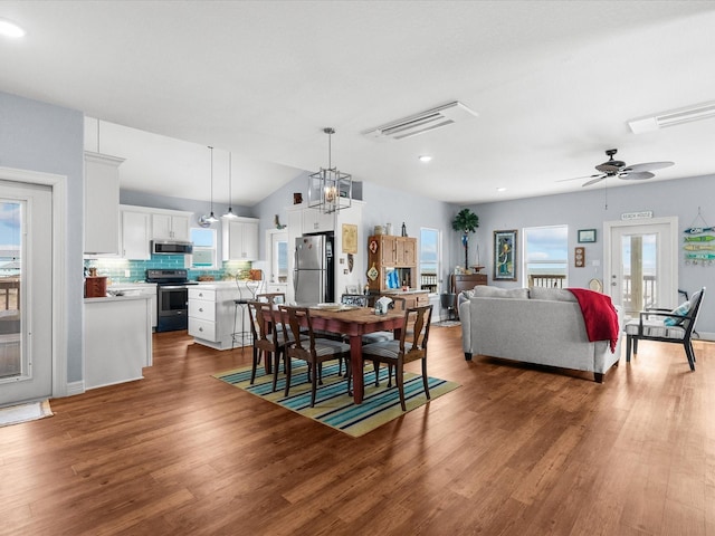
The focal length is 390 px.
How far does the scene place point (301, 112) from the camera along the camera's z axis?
12.2 ft

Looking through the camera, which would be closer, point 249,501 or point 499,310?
point 249,501

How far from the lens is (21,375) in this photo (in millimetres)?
3357

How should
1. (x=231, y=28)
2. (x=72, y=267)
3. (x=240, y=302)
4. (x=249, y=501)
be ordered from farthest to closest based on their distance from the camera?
(x=240, y=302), (x=72, y=267), (x=231, y=28), (x=249, y=501)

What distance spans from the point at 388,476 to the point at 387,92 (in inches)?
112

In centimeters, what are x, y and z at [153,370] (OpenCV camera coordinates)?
(-229, 115, 442)

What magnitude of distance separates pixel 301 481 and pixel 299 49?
8.79ft

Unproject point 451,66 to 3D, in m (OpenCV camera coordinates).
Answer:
(0.69, -1.47, 2.86)

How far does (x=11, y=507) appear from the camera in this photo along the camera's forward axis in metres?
1.92

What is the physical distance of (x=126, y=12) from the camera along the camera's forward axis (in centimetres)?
224

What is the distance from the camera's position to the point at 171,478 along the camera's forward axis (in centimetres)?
217

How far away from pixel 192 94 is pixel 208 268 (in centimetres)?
566

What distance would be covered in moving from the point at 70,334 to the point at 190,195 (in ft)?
16.6

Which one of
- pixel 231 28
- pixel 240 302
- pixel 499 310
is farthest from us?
pixel 240 302

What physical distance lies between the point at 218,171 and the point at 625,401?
701 cm

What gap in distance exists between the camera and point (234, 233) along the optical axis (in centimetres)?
852

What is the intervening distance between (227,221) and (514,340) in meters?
6.32

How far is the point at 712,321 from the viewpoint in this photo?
6184 mm

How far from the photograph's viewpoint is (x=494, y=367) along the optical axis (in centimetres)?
450

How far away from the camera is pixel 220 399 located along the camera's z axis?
3455mm

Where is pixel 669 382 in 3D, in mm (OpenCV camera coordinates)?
(3123, 1145, 3930)

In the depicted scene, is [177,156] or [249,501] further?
[177,156]

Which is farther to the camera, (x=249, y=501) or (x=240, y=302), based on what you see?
(x=240, y=302)
